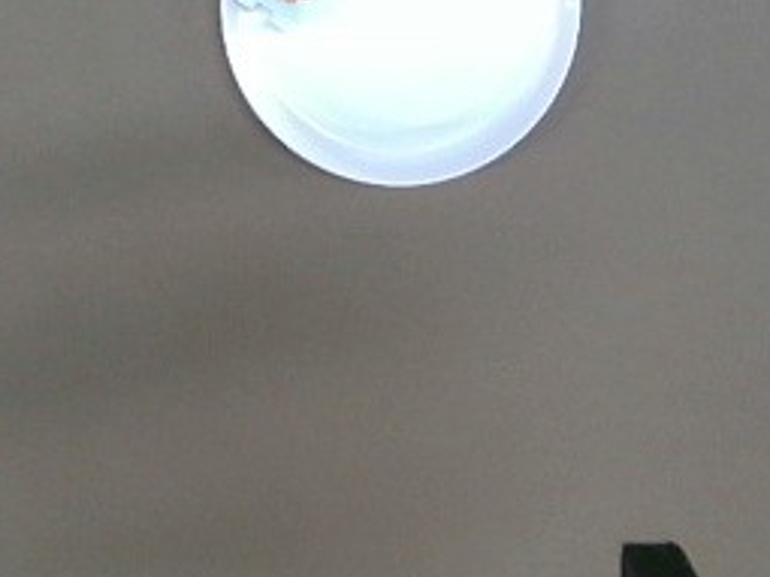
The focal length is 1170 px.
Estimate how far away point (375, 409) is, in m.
0.648
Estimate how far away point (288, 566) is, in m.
0.664
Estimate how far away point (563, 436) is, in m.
0.648
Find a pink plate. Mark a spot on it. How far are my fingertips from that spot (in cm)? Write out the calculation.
Where the fingertips would meet: pixel (277, 569), depth ≈ 16.4 cm
Pink plate: pixel (484, 61), depth ≈ 61.2 cm
Forward = object depth − fingertip depth = 61.2 − 16.4 = 44.8 cm
Right of the fingertips ≈ 7.9 cm
Down from the fingertips ≈ -10.2 cm
Straight-line distance = √(forward² + right² + down²) = √(44.8² + 7.9² + (-10.2)²) = 46.6 cm
